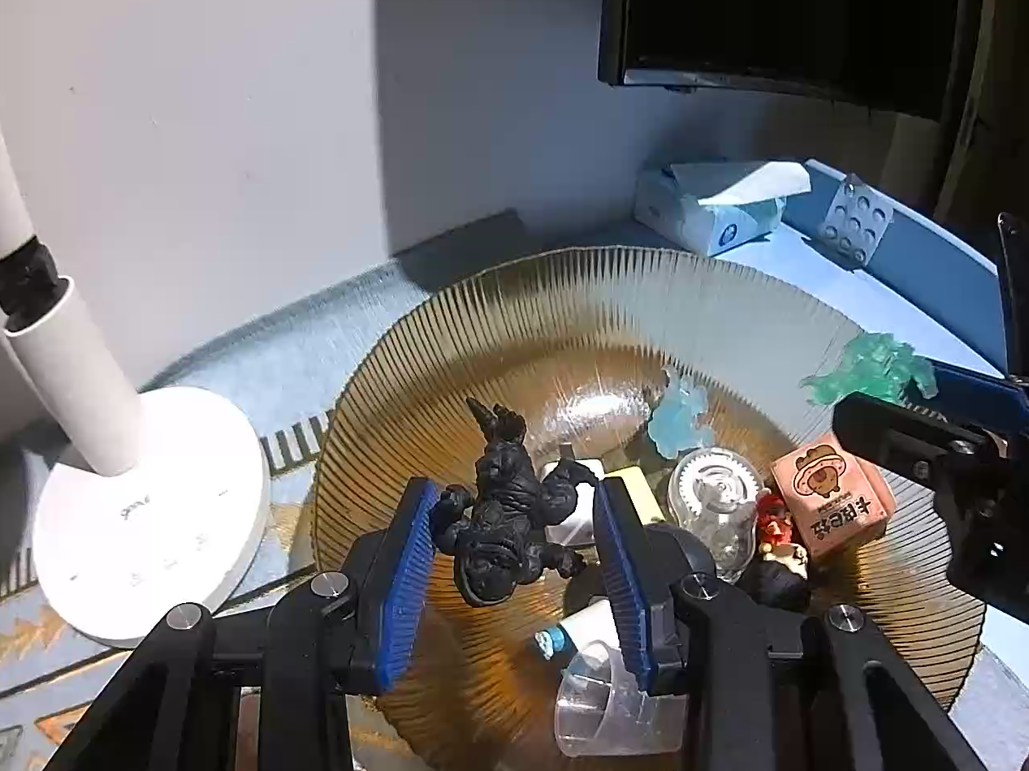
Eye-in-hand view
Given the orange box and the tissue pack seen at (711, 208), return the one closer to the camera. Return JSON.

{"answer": "orange box"}

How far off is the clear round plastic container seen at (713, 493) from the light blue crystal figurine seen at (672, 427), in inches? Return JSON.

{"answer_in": 1.6}

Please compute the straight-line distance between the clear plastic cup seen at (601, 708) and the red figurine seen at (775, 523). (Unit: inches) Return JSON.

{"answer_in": 4.2}

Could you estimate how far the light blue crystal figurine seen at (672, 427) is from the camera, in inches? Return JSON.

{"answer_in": 9.3}

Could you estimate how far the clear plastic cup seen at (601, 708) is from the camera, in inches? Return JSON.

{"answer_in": 4.9}

